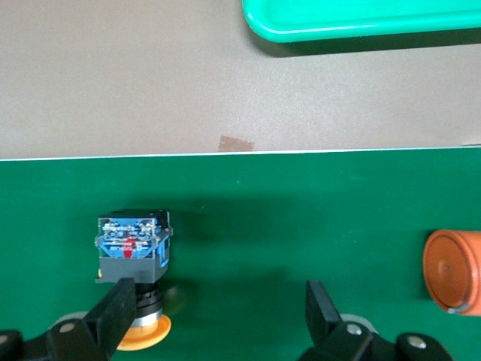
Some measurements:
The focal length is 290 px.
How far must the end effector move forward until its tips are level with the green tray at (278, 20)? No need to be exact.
9 cm

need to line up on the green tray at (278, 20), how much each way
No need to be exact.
right 4 cm, then up 18 cm

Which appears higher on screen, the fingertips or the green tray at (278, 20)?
the green tray at (278, 20)

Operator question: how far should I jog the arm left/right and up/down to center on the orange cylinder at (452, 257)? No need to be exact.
right 12 cm, then up 2 cm

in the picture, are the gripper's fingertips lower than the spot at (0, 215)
yes

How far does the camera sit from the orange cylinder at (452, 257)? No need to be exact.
16 cm

